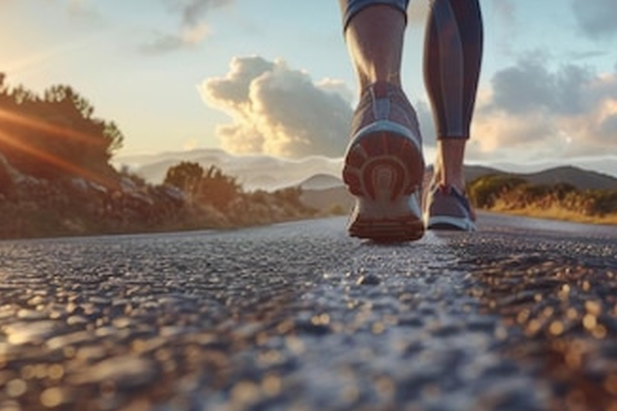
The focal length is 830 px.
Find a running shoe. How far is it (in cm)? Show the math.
Pixel: (385, 167)
Edges: (383, 84), (387, 241)
Size in pixels = √((387 − 383)² + (241 − 84)²) = 157 px
Actual size ≈ 21.0 cm
Depth = focal length × actual size ÷ size in pixels = 830 × 21.0 ÷ 157 = 111.0 cm
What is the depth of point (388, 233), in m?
1.178
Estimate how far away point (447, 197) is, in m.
1.486
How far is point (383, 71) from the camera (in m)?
1.188
